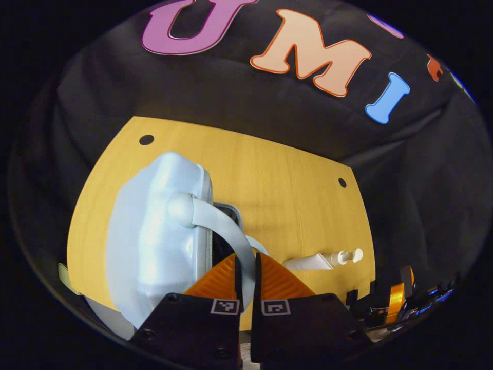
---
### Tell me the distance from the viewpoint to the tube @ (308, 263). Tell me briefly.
Looks like 29.3 centimeters.

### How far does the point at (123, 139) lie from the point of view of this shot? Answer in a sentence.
That's 46.6 centimeters.

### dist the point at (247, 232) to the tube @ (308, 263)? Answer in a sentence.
The distance is about 19.5 centimeters.

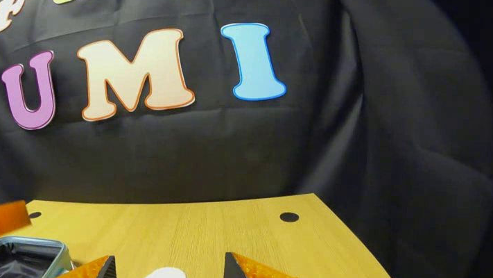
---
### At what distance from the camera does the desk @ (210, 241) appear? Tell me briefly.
50.0 centimeters or so.

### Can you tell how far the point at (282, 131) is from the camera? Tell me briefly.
Looks like 75.9 centimeters.

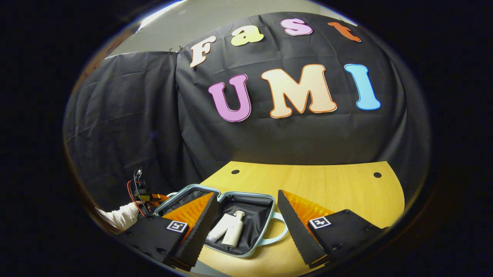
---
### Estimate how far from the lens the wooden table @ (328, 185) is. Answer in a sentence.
Its depth is about 48.4 centimeters.

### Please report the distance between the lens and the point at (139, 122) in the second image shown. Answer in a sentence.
Its depth is about 65.5 centimeters.

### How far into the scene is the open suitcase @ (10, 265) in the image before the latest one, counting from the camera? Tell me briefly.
Somewhere near 20.5 centimeters.

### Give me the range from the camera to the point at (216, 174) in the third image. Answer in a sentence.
The point at (216, 174) in the third image sits about 82.7 centimeters away.

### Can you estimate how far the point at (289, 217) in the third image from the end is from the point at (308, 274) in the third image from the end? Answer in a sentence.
It's about 21.9 centimeters.

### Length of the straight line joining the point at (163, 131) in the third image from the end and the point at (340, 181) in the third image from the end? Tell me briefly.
Around 82.2 centimeters, point to point.

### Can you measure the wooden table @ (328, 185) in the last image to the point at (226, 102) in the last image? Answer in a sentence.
It comes to 83.4 centimeters.

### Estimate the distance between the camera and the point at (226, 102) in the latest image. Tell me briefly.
Approximately 79.5 centimeters.

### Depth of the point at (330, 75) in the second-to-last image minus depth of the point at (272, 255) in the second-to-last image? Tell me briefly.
34.1 centimeters behind.

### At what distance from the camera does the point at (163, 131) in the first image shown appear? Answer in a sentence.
It's about 54.2 centimeters away.

